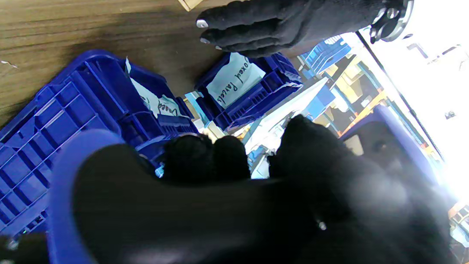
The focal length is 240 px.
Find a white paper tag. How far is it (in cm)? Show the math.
Pixel: (239, 75)
Opposite edges: (220, 70), (245, 91)
Size in the image = sqrt((245 - 220)**2 + (91 - 70)**2) = 33 px
Physical size ~ 7.9 cm
Depth = focal length * physical size / size in the image = 240 * 7.9 / 33 = 57.5 cm
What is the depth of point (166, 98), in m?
0.417
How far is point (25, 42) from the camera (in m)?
0.241
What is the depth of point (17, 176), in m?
0.284
